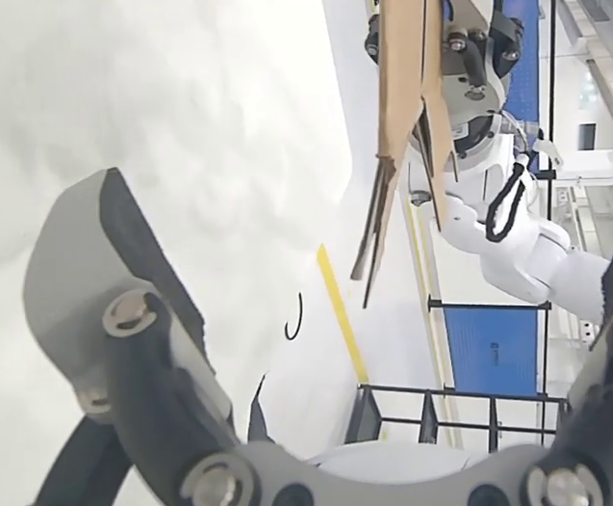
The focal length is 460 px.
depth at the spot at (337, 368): 2362 mm
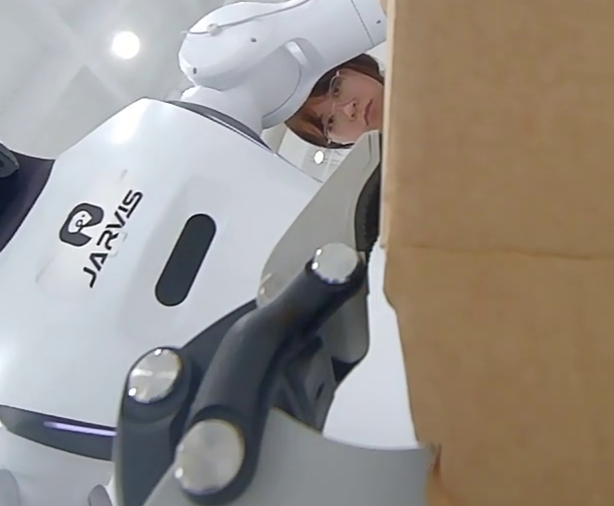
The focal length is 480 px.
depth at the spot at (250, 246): 408 mm
